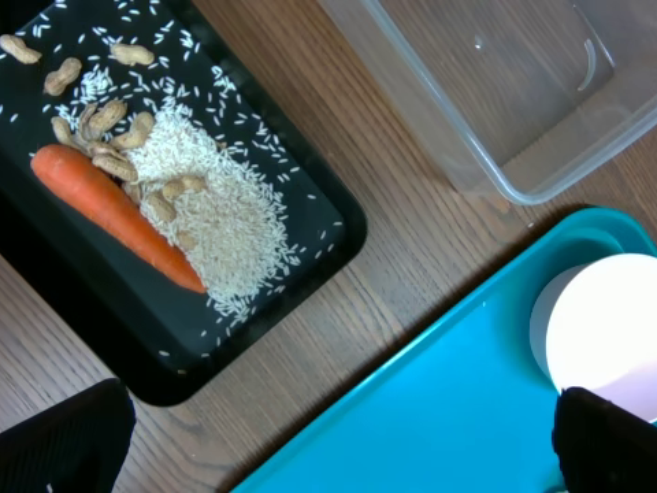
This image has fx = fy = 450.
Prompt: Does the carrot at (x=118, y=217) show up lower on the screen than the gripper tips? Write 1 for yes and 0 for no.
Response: 0

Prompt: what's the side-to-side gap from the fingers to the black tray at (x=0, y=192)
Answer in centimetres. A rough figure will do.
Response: 23 centimetres to the left

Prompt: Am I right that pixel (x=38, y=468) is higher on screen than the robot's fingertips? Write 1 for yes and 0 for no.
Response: 0

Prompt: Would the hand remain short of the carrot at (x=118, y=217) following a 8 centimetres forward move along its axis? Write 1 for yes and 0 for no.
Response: 1

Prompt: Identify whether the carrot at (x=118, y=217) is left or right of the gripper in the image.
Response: left

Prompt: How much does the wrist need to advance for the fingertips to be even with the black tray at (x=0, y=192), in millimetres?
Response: 212 millimetres

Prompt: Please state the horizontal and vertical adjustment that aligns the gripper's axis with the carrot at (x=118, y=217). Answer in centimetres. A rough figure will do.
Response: 15 centimetres to the left / 4 centimetres down

